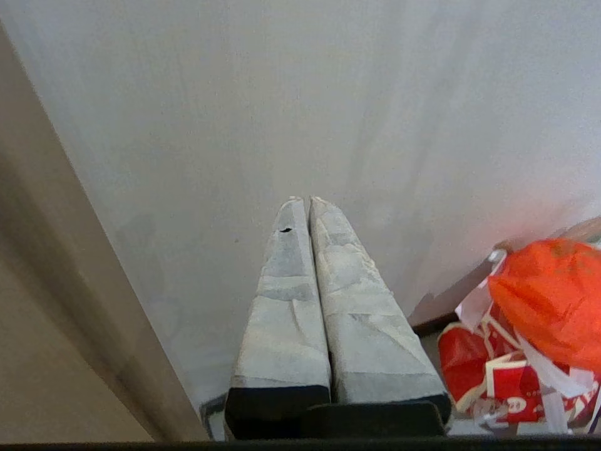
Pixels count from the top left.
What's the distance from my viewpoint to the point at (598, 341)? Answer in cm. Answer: 55 cm
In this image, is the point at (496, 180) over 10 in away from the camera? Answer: yes
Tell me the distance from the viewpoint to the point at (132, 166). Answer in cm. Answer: 33 cm
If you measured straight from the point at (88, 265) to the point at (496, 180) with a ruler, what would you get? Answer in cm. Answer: 50 cm
